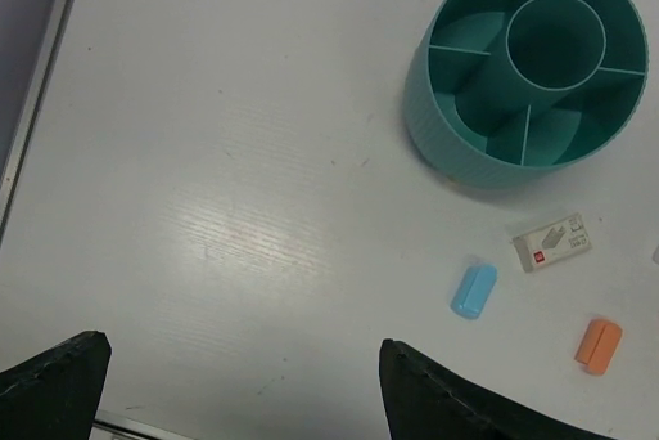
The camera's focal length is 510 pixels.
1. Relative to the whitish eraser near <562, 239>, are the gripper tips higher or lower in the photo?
lower
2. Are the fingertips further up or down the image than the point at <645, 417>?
up
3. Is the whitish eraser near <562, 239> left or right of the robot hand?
right
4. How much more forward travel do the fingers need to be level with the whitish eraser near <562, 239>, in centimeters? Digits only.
21.3
